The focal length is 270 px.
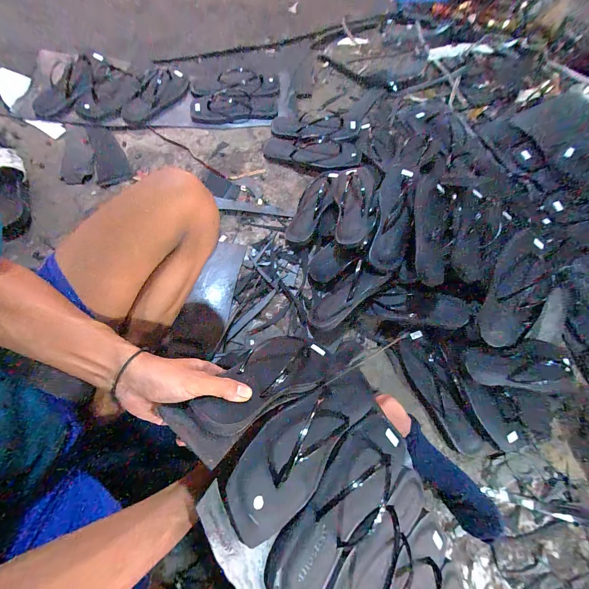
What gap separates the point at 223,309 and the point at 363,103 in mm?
780

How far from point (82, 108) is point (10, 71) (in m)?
0.21

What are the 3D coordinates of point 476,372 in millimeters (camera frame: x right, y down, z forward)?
(343, 147, 528)

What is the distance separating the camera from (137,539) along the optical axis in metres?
0.25

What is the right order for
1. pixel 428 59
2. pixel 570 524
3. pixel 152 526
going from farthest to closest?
pixel 428 59 > pixel 570 524 > pixel 152 526

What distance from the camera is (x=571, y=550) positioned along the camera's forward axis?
19.35 inches

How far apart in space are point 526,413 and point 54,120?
1252 mm

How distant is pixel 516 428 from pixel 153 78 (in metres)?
1.20

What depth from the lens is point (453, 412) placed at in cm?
52.0

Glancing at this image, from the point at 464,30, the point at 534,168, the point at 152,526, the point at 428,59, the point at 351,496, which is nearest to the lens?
the point at 152,526

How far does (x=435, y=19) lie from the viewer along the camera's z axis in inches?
37.82

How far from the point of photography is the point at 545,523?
49.9 centimetres

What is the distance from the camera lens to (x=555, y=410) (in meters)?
0.54

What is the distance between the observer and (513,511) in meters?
0.50

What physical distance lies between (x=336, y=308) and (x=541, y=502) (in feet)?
1.64

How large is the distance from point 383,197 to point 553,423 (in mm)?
550

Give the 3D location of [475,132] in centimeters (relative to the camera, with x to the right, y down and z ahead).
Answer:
(54.9, -49.5, 84.2)

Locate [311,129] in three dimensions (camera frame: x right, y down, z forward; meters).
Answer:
(0.044, -0.452, 0.744)

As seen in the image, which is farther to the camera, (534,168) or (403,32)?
(403,32)

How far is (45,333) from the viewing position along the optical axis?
27.2 cm

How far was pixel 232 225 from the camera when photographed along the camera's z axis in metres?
0.66

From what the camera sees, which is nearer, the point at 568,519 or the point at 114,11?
the point at 568,519
